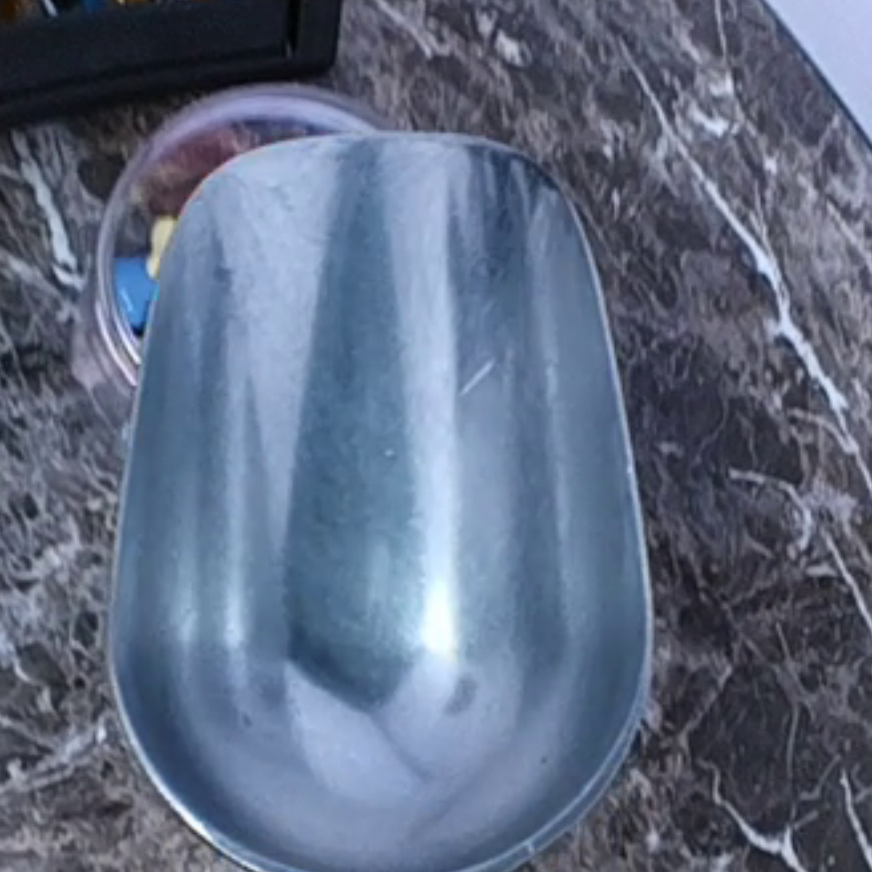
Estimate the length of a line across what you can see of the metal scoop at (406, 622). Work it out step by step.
Actual span ~ 5.8 cm
Edge pixels: (112, 622), (650, 622)
Span in pixels = 650 - 112 = 538 px
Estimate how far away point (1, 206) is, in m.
0.258
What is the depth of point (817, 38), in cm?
41.8
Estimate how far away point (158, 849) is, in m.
0.255
